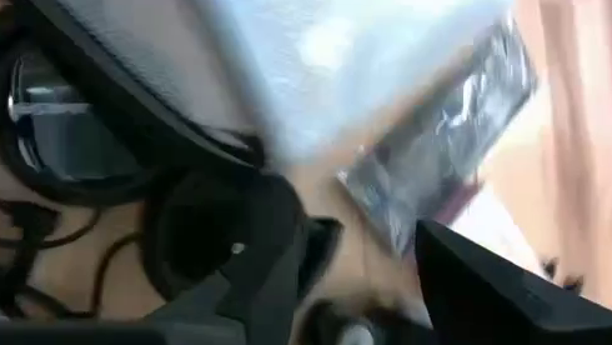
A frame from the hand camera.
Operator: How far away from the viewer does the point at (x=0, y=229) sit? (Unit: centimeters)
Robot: Estimated at 16.2 cm.
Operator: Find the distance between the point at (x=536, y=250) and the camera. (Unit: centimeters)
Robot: 28.5 cm, roughly.
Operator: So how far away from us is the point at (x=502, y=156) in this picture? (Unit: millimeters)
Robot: That's 278 mm.
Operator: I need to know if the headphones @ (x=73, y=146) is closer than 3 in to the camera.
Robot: no
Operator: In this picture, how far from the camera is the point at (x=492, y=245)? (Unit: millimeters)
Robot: It's about 243 mm away.
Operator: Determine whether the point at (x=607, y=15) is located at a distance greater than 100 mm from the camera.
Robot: yes
